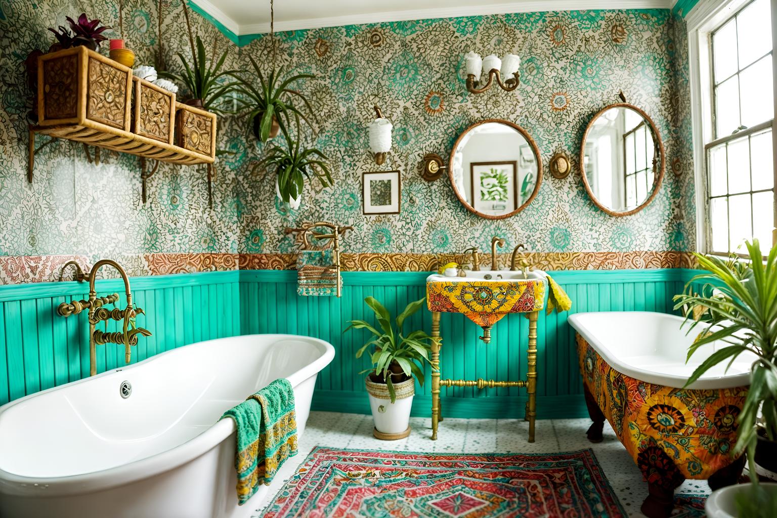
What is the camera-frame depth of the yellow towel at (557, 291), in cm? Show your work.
Edges: (547, 273), (548, 314)
Physical size parallel to the image plane ~ 26.5 cm
Apparent size = sqrt((548 - 547)**2 + (314 - 273)**2) = 41 px
Focal length ~ 480 px
Depth = focal length * physical size / apparent size = 480 * 26.5 / 41 = 310.2 cm
